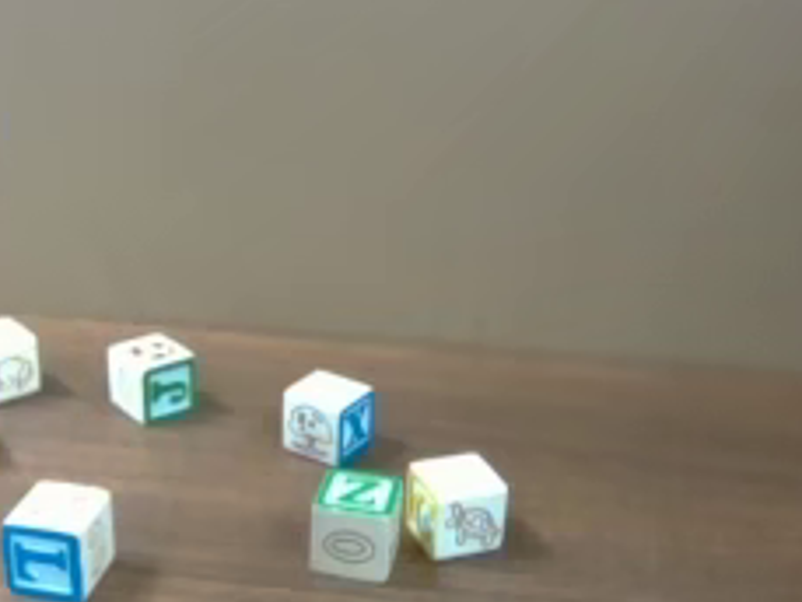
Q1. If the image were displayed upside down on a monitor, which of the green-lettered cube at pixel <358, 498> or the blue-lettered cube at pixel <327, 407> would a viewer see further up the screen?
A1. the green-lettered cube

Q2. In a horizontally flipped copy of this image, which side of the baseball cube at pixel <460, 498> would the blue-lettered cube at pixel <327, 407> be on, left or right?
A2. right

Q3. Placing cropped thumbnails of the blue-lettered cube at pixel <327, 407> and the baseball cube at pixel <460, 498> side by side in their original left-to-right order, which would be at the left end, the blue-lettered cube at pixel <327, 407> or the baseball cube at pixel <460, 498>?
A3. the blue-lettered cube

Q4. When handing tools across in bottom-to-top image order, which of the blue-lettered cube at pixel <327, 407> or the green-lettered cube at pixel <358, 498> passes over first?
A4. the green-lettered cube

